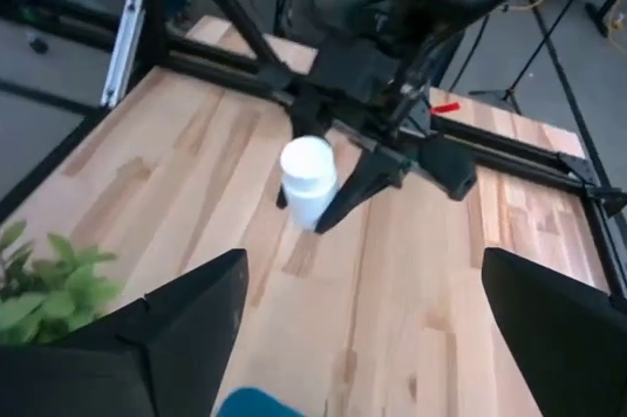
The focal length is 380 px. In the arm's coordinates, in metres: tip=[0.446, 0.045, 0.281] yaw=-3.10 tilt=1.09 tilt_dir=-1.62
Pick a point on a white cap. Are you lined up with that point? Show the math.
White cap: at (308, 166)
Going straight down, the gripper lands: below the picture
Gap right in the picture ≈ -0.017 m
Gap up in the picture ≈ 0.130 m
Picture right, in the arm's axes = (cos(yaw), sin(yaw)) = (cos(-3.10), sin(-3.10)) = (-0.999, -0.042)
Picture up, in the arm's axes = (-sin(yaw), cos(yaw)) = (0.042, -0.999)
Move = gap right * picture right + gap up * picture up = -0.017 * (-0.999, -0.042) + 0.130 * (0.042, -0.999) = (0.022, -0.129) m
Target = tip + move = (0.446, 0.045) + (0.022, -0.129) = (0.468, -0.084) m
Distance to move = sqrt(0.022^2 + (-0.129)^2) = 0.131 m
Lined up (within 0.02 m)? 0.131 >= 0.02, so no
